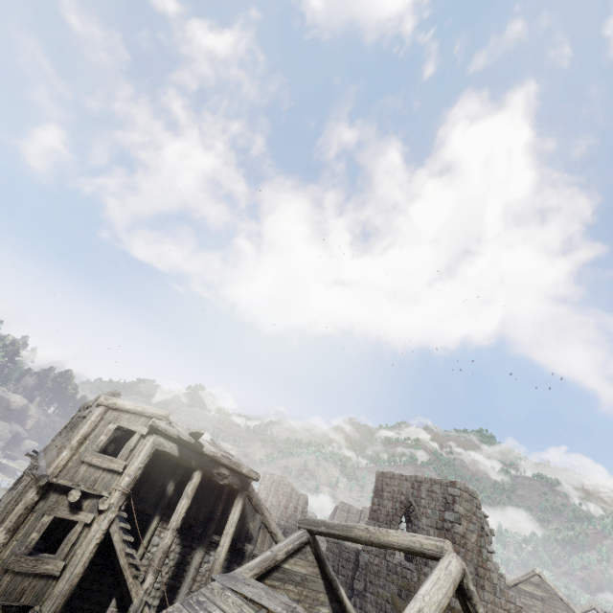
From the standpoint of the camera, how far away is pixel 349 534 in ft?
28.5

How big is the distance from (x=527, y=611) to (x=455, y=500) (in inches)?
612

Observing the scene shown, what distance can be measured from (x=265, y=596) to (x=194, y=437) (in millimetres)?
6484

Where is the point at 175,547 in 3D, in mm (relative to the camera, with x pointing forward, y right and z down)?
(12664, -5402, 9953)

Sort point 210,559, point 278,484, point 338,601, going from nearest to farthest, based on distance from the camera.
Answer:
point 338,601, point 210,559, point 278,484

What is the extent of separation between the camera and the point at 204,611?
6.46 m

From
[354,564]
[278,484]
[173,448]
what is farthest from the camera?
[278,484]

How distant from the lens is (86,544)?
371 inches

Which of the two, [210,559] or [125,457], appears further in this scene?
[210,559]

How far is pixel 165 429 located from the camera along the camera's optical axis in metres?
11.5

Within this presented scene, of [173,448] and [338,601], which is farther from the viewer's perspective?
[173,448]

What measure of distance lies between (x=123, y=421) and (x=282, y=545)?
686 cm

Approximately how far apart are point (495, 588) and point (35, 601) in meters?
19.4

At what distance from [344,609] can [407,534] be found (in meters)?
4.82

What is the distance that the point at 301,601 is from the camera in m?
8.96

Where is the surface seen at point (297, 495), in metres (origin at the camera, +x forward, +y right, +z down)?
(44.09, -1.31, 27.21)

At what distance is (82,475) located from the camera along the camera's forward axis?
1000cm

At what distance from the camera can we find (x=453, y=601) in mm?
13672

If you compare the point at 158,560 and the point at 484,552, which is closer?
the point at 158,560

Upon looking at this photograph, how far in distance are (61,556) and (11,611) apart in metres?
4.09

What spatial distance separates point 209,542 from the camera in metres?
13.4

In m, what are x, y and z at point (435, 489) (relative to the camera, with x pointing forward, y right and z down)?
(17.19, 7.22, 10.29)

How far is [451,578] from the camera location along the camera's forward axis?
20.3 feet
